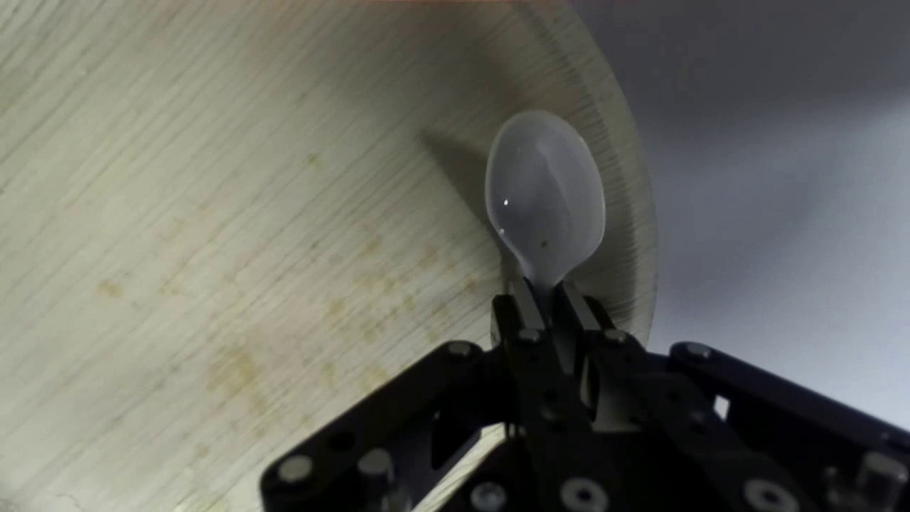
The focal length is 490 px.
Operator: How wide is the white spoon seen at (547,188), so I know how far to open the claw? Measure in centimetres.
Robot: About 4.0 centimetres, judging by the image.
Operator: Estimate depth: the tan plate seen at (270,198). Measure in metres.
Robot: It's roughly 0.176 metres from the lens.
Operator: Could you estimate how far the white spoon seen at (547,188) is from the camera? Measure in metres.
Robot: Somewhere near 0.164 metres.
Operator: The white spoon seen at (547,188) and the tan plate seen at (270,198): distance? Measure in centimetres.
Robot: I'd say 9.8 centimetres.
